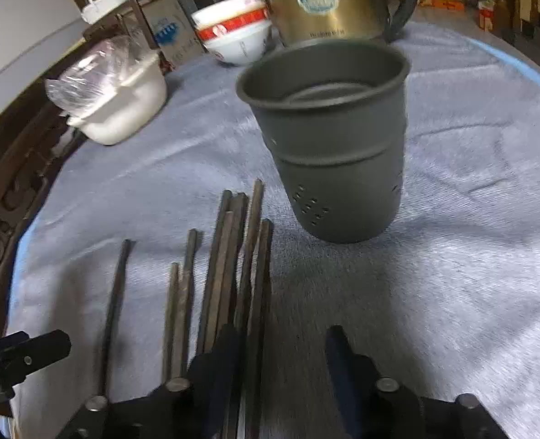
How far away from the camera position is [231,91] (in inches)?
14.17

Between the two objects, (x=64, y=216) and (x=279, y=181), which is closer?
(x=279, y=181)

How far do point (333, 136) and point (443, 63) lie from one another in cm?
31.6

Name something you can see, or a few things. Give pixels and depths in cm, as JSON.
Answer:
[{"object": "dark grey perforated holder cup", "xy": [329, 137], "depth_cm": 10.7}]

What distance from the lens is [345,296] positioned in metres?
0.15

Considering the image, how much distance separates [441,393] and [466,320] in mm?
42

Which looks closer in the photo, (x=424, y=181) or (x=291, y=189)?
(x=291, y=189)

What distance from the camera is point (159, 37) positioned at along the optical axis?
1.52m

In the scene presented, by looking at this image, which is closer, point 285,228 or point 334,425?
point 334,425

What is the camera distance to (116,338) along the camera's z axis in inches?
7.14

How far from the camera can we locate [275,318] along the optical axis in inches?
6.11

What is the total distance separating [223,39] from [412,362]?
44.9 cm

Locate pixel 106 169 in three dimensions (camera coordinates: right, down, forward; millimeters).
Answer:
(-238, -81, 359)

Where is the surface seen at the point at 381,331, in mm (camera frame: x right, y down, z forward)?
(59, 58, 131)

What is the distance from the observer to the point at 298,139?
0.370 feet

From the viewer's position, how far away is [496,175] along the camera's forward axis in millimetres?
161

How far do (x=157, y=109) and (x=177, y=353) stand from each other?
38.3 cm

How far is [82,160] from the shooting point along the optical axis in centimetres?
43.6
